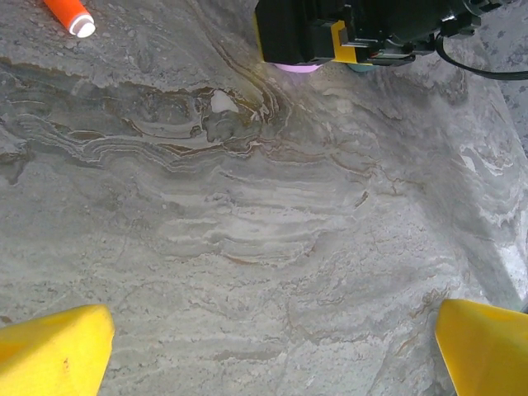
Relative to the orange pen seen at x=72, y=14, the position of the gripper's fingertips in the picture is lower.
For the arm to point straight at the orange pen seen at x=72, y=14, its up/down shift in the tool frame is 3.4 in up.
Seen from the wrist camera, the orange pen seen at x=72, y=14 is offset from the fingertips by 4.4 in left.
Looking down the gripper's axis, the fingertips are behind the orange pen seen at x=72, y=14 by 5.2 in.
